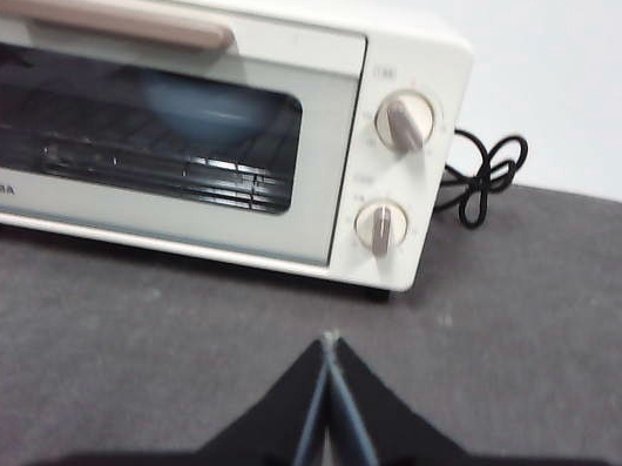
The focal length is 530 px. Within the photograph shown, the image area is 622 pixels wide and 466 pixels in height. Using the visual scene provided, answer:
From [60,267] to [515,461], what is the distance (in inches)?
15.97

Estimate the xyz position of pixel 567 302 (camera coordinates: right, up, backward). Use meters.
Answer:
(0.231, -0.062, -0.468)

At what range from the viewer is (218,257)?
39.5 cm

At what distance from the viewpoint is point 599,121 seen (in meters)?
0.704

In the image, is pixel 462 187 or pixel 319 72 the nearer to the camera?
pixel 319 72

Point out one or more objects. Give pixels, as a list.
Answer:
- blue bowl (200, 105)
- black power cord (481, 180)

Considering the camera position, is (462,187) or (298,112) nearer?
(298,112)

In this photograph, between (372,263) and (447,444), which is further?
(372,263)

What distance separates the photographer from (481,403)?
33.5cm

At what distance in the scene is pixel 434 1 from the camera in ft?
2.184

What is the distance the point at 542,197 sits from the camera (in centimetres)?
71.0

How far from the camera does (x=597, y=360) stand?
393mm

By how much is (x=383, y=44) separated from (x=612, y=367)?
0.952ft

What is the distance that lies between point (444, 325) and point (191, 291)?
0.196m

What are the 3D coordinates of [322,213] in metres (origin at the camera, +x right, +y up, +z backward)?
(0.008, 0.014, -0.375)

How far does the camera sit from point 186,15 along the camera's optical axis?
1.050 feet

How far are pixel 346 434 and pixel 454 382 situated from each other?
0.907ft

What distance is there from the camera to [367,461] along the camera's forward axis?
8.0cm
